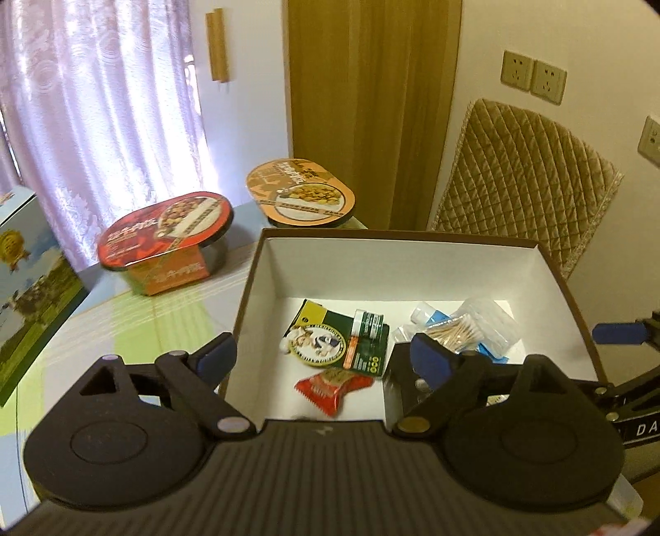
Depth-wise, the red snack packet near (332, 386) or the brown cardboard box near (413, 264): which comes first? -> The red snack packet.
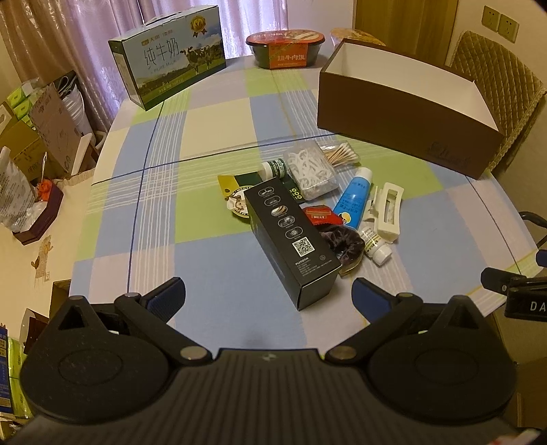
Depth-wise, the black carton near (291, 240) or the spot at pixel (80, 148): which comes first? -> The black carton near (291, 240).
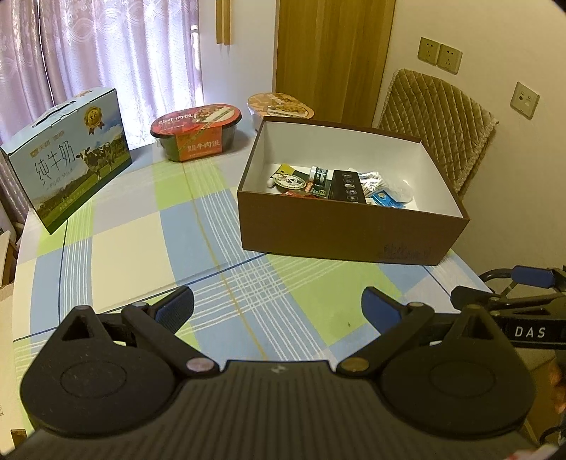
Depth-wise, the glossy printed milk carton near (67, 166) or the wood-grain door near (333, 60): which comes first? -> The glossy printed milk carton.
